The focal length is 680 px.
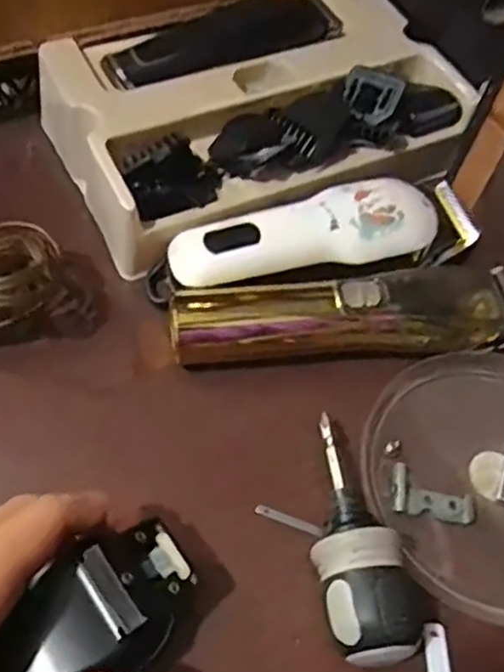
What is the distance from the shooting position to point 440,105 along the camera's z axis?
0.411 metres

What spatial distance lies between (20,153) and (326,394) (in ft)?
0.781

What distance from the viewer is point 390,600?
0.863 ft

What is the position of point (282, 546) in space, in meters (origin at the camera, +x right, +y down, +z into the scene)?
(0.014, 0.096, 0.306)

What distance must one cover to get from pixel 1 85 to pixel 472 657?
1.887ft

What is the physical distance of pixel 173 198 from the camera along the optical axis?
373mm

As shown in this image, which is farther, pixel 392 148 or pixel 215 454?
pixel 392 148

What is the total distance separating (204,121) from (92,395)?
17.0cm

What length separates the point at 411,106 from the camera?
405 millimetres

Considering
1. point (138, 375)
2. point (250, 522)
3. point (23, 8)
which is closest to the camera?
point (250, 522)

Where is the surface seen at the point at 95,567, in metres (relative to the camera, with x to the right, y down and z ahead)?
(-0.059, 0.087, 0.248)

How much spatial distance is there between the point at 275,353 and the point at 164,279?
0.259 ft

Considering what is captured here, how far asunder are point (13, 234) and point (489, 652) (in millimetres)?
293

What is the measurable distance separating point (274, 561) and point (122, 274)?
0.578 feet

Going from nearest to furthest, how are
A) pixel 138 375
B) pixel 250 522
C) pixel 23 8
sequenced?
pixel 250 522 < pixel 138 375 < pixel 23 8

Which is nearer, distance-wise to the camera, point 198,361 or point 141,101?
point 198,361

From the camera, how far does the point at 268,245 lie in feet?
1.158

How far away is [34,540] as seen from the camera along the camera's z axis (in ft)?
0.746

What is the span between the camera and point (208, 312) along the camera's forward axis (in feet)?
1.111

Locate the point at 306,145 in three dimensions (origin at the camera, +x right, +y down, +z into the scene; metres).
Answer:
(0.029, -0.105, 0.380)

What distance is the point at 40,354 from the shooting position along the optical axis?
1.125ft

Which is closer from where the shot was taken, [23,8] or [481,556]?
[481,556]

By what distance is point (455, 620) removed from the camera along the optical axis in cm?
29.8
